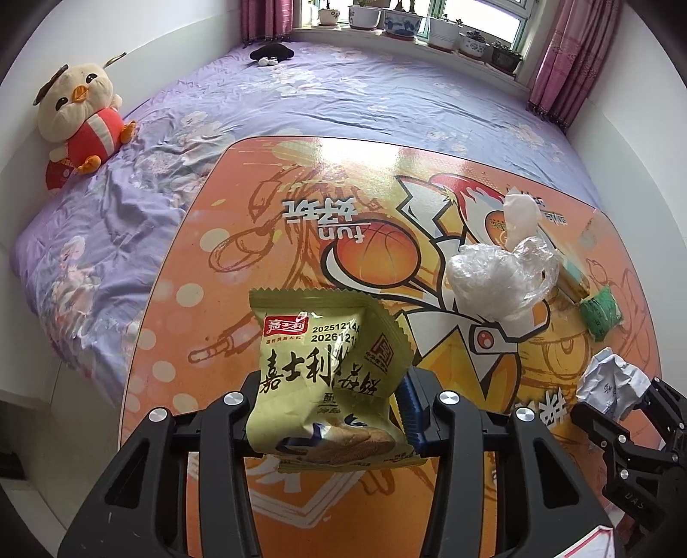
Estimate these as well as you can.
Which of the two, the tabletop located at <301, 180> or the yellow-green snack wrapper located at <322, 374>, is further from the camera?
As for the tabletop located at <301, 180> and the yellow-green snack wrapper located at <322, 374>, the farther away is the tabletop.
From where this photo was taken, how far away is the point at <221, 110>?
Measured from the camera, the point at <221, 110> is 70.5 centimetres away.
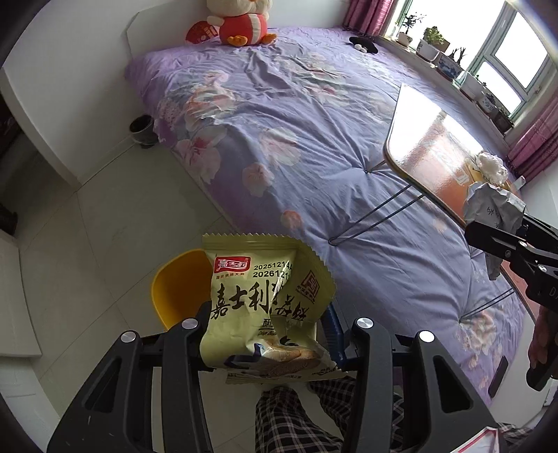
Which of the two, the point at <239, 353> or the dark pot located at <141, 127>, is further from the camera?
As for the point at <239, 353> and the dark pot located at <141, 127>, the farther away is the dark pot located at <141, 127>.
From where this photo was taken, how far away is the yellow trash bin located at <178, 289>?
Measured from the camera, the yellow trash bin located at <178, 289> is 56.4 centimetres away.
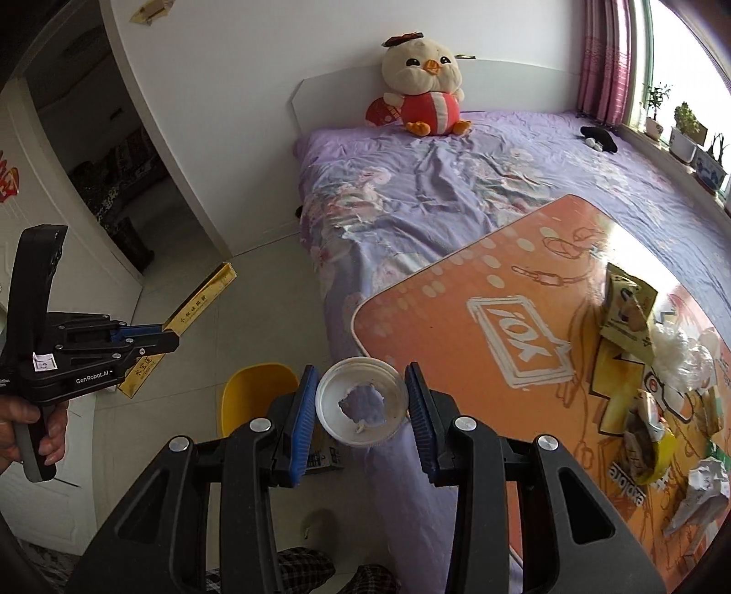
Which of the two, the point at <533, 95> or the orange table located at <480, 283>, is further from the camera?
As for the point at <533, 95> and the orange table located at <480, 283>, the farther away is the point at <533, 95>.
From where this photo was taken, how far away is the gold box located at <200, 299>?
Measured from the camera, the gold box located at <200, 299> is 21.4 centimetres away.
